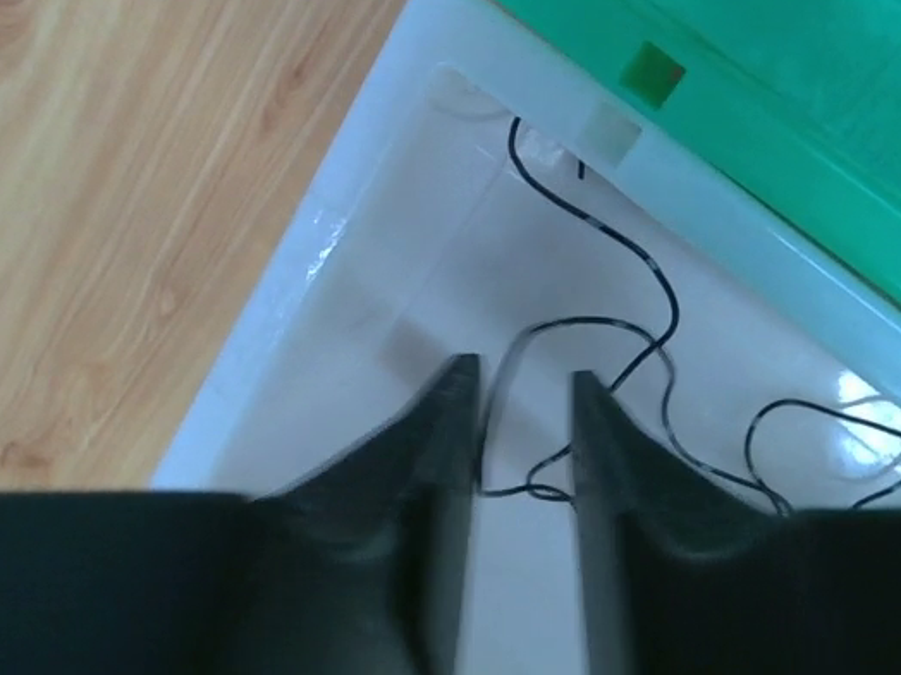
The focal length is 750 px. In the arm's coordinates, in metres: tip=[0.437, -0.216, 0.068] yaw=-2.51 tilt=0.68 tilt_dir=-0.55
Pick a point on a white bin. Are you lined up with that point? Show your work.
White bin: at (303, 280)
Going straight down, the gripper lands at: (581, 317)
Gap right in the picture ~ -0.029 m
Gap up in the picture ~ 0.025 m
Picture right, in the arm's axes = (cos(yaw), sin(yaw)) = (cos(-2.51), sin(-2.51)) = (-0.807, -0.590)
Picture up, in the arm's axes = (-sin(yaw), cos(yaw)) = (0.590, -0.807)
Move = gap right * picture right + gap up * picture up = -0.029 * (-0.807, -0.590) + 0.025 * (0.590, -0.807) = (0.038, -0.003) m
Goal = tip + move = (0.437, -0.216) + (0.038, -0.003) = (0.475, -0.219) m
Distance to move = sqrt(0.038**2 + (-0.003)**2) = 0.038 m
Lined up (within 0.02 m)? 0.038 >= 0.02, so no
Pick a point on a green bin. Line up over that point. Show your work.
Green bin: at (853, 74)
Going straight down, the gripper lands at: (581, 317)
Gap right in the picture ~ 0.058 m
Gap up in the picture ~ 0.061 m
Picture right, in the arm's axes = (cos(yaw), sin(yaw)) = (cos(-2.51), sin(-2.51)) = (-0.807, -0.590)
Picture up, in the arm's axes = (-sin(yaw), cos(yaw)) = (0.590, -0.807)
Move = gap right * picture right + gap up * picture up = 0.058 * (-0.807, -0.590) + 0.061 * (0.590, -0.807) = (-0.011, -0.083) m
Goal = tip + move = (0.437, -0.216) + (-0.011, -0.083) = (0.426, -0.299) m
Distance to move = sqrt((-0.011)**2 + (-0.083)**2) = 0.084 m
Lined up before the move (within 0.02 m)? 0.084 >= 0.02, so no
